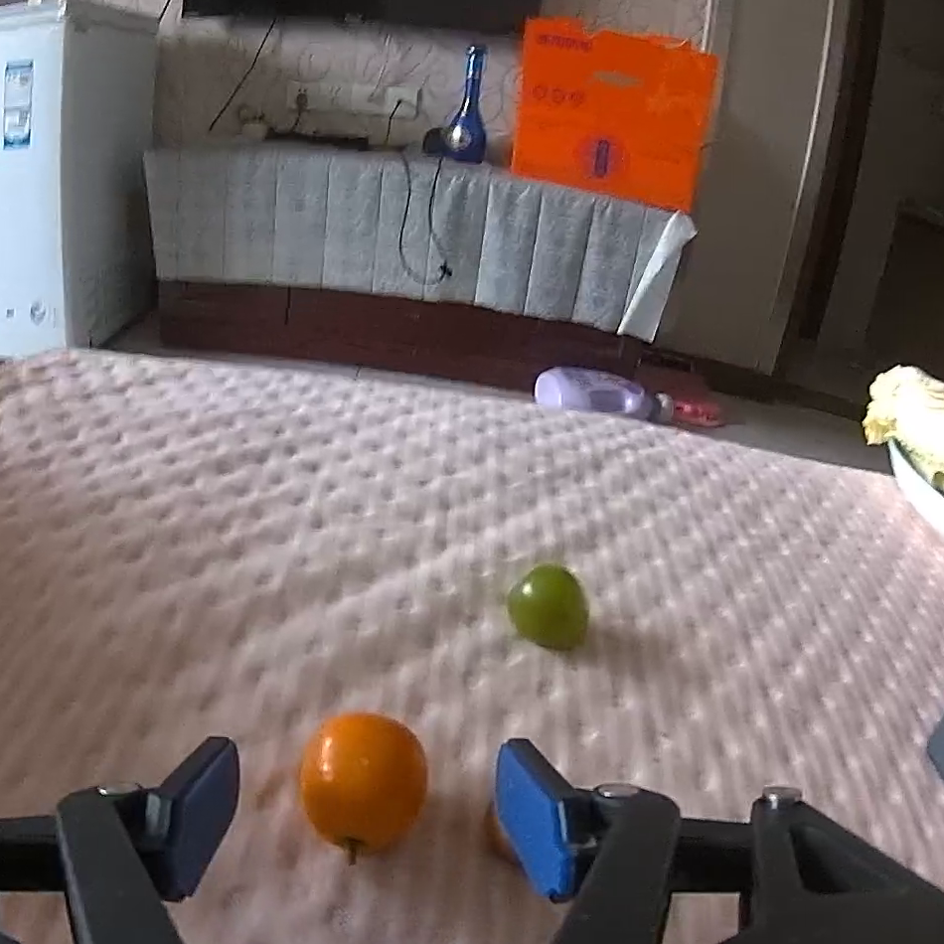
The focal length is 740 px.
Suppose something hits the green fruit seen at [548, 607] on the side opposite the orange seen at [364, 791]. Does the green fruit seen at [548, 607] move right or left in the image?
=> left
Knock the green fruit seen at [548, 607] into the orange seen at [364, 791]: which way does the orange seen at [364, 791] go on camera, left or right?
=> left
